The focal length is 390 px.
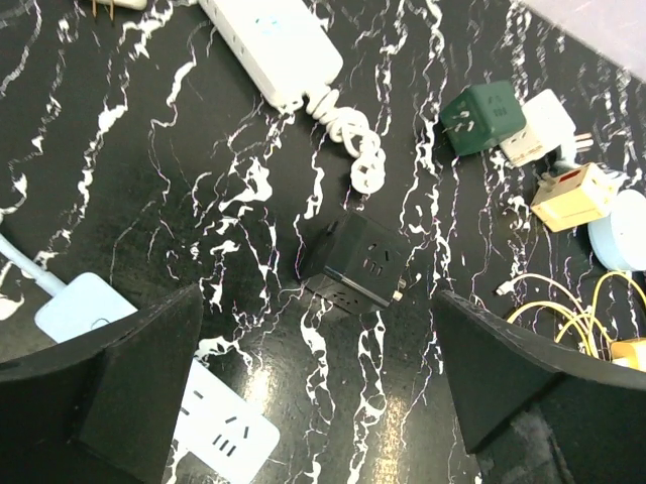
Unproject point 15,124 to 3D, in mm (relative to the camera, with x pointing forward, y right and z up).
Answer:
(282, -224, 88)

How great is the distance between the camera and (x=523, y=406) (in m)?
0.085

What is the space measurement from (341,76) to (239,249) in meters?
0.213

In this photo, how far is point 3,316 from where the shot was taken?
0.253 m

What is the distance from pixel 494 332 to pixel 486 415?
0.075 ft

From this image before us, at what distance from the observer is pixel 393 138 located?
40.7cm

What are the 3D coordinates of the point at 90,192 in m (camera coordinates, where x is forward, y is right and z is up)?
(0.290, -0.174, 0.040)

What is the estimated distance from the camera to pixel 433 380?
0.358m

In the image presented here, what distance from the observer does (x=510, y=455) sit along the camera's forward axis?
90mm

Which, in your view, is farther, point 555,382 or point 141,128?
point 141,128

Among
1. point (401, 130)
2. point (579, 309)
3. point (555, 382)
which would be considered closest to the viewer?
point (555, 382)

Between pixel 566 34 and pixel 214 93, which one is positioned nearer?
pixel 214 93

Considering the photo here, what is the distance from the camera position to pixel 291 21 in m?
0.357

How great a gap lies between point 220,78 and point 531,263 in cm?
37.7

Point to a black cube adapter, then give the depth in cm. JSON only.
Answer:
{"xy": [358, 262], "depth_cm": 29.0}

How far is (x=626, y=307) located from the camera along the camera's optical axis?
1.575 ft

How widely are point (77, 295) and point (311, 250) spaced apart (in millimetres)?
177

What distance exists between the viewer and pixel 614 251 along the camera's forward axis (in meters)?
0.457
